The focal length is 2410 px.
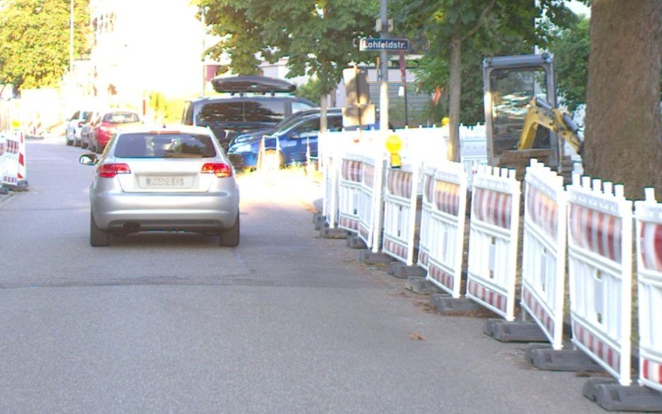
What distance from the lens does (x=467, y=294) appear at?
19.1 m

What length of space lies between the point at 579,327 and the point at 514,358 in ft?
1.51

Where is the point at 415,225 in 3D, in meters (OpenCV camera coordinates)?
(0.87, 0.18, 24.76)

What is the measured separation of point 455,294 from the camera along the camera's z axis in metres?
20.5

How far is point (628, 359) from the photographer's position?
44.2ft

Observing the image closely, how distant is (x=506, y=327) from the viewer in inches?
683

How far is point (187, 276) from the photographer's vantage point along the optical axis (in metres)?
21.9

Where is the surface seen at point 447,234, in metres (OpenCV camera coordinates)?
(1.12, 0.26, 23.12)

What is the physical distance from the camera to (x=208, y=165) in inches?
1062

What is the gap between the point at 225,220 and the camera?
2703 centimetres

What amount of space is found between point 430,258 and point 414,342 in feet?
23.8

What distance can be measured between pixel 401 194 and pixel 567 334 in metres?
9.77

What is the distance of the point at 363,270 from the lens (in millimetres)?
23094

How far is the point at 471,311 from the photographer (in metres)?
18.8

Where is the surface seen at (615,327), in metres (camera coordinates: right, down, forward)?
(1.67, 0.70, 14.17)
